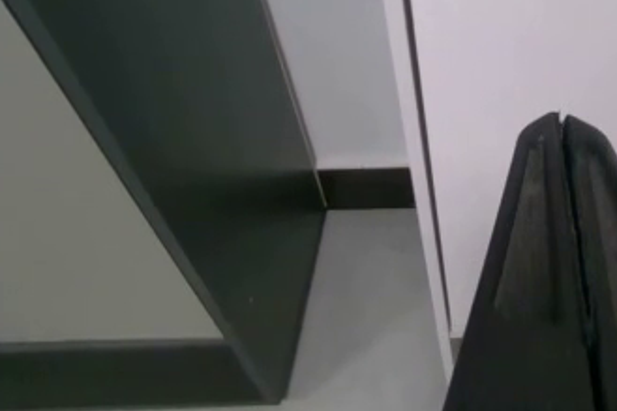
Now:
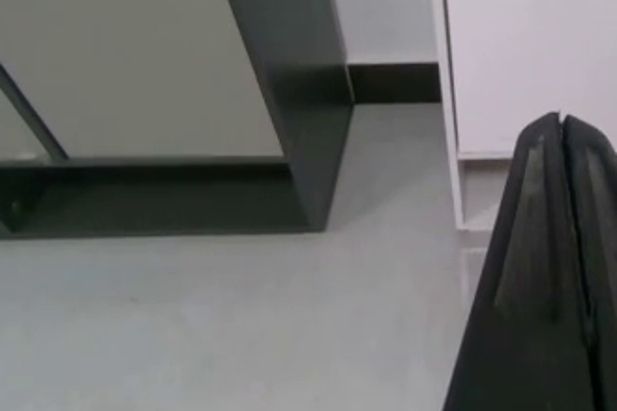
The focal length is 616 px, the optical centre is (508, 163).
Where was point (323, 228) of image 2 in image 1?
[283, 395]
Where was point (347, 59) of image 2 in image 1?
[316, 162]
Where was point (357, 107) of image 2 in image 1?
[330, 214]
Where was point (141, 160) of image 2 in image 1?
[39, 343]
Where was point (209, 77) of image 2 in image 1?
[114, 262]
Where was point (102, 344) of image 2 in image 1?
out of view
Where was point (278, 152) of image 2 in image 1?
[218, 332]
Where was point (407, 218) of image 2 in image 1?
[389, 378]
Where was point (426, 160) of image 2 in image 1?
[413, 293]
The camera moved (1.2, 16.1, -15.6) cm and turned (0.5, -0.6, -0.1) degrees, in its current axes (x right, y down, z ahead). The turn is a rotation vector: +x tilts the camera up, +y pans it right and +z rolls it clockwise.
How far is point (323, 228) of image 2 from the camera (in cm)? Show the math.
Same point in image 1: (283, 395)
Lens distortion: small
With the camera's turn undone = (283, 395) rotated by (-0.5, 0.6, 0.1) degrees = (289, 400)
Disparity in y = 400 - 228 = 172 px
Pixels from centre = 400 - 163 = 237 px
Depth = (focal length × move down - pixels from centre × move ahead) / disparity = (616 × 16.1 - 237 × (-15.6)) / 172 = (9917.6 - (-3697.2)) / 172 = 13614.8 / 172 = 79.2 cm
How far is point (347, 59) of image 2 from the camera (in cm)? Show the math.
Same point in image 1: (316, 162)
Lens distortion: small
With the camera's turn undone = (316, 162) rotated by (-0.5, 0.6, 0.1) degrees = (323, 167)
Disparity in y = 167 - 59 = 108 px
Pixels from centre = 167 - 163 = 4 px
Depth = (focal length × move down - pixels from centre × move ahead) / disparity = (616 × 16.1 - 4 × (-15.6)) / 108 = (9917.6 - (-62.4)) / 108 = 9980 / 108 = 92.4 cm
